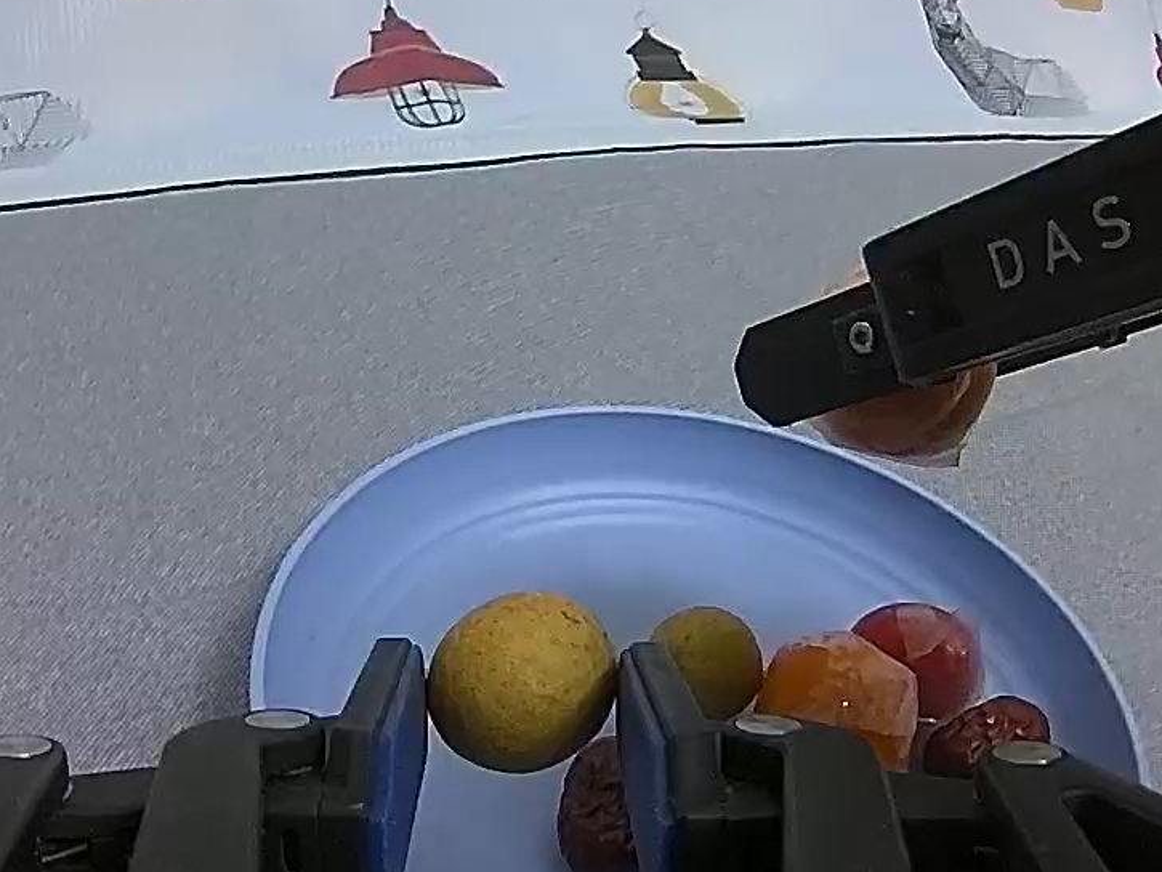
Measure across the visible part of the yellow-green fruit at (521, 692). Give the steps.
Real size ≈ 2.2 cm
Edge pixels: (521, 593), (521, 771)
Size in pixels = 771 − 593 = 178 px
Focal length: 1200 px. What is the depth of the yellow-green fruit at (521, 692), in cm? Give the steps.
Distance from the camera = focal length × real size / size in pixels = 1200 × 2.2 / 178 = 14.8 cm
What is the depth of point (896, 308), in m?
0.156
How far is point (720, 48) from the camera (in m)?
0.617
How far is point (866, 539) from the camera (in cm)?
31.4
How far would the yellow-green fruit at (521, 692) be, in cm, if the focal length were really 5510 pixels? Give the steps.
Distance from the camera = focal length × real size / size in pixels = 5510 × 2.2 / 178 = 68.1 cm
